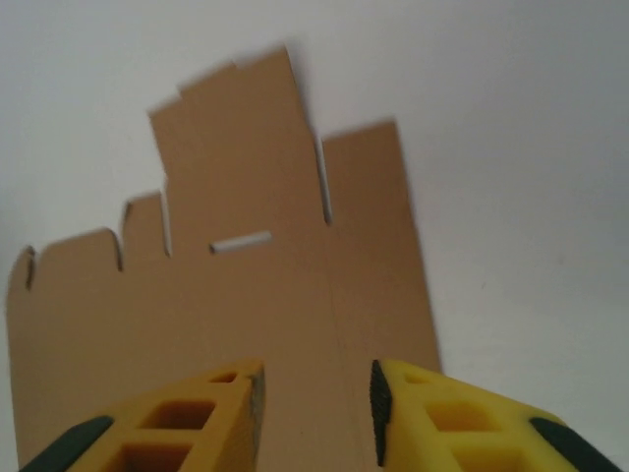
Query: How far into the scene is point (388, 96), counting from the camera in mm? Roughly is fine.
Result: I'd say 166 mm.
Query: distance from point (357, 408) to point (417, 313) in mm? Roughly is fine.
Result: Close to 51 mm.
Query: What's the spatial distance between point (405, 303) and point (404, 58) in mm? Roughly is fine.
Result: Just about 104 mm.
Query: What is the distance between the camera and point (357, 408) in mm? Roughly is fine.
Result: Close to 168 mm.
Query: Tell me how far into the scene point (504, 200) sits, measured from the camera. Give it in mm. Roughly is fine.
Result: The depth is 144 mm.
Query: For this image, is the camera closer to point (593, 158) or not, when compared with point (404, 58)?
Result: yes
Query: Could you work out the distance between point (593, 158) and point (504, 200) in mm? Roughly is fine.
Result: approx 31 mm
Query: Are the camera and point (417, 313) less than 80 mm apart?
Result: no
